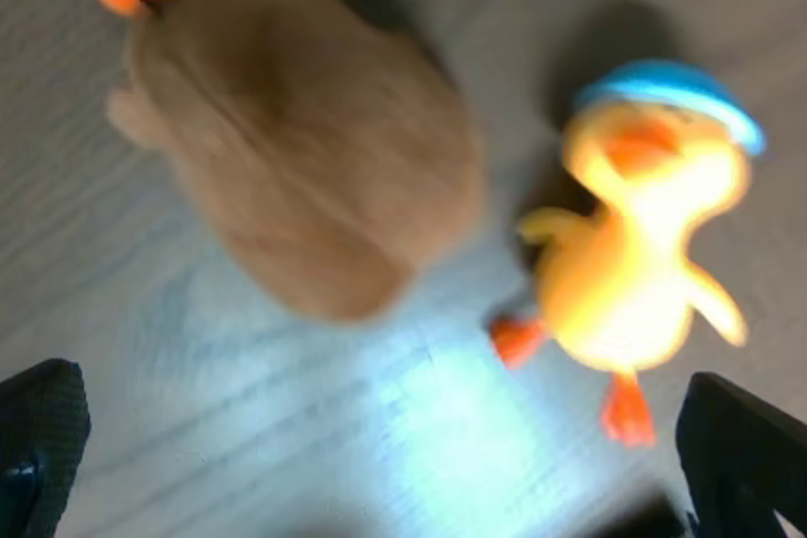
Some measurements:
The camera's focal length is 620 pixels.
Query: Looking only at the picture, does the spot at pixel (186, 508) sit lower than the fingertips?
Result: Yes.
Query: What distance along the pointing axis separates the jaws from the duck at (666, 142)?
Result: 0.102 m more.
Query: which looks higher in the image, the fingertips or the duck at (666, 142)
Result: In the image, the duck at (666, 142) appears higher than the fingertips.
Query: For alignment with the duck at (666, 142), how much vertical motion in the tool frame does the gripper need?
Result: 0.008 m up in the tool frame.
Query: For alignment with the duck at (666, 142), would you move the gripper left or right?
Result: That's right.
